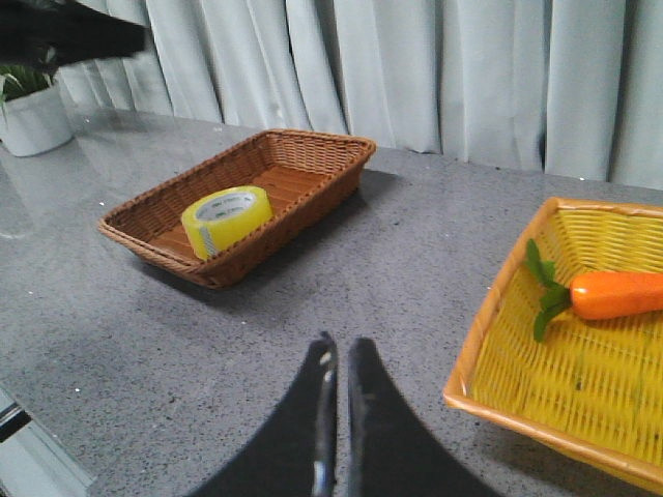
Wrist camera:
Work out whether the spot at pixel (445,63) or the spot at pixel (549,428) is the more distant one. I think the spot at pixel (445,63).
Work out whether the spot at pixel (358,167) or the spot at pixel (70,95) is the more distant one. I think the spot at pixel (70,95).
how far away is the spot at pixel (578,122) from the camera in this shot Estimated at 24.8 inches.
